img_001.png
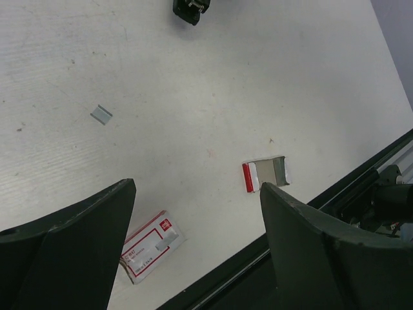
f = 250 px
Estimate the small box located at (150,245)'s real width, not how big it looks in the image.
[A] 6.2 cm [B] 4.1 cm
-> [B]
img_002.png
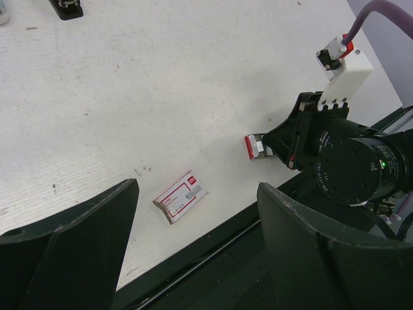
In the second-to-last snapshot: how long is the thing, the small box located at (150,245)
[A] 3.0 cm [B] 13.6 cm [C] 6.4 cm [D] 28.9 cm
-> [C]
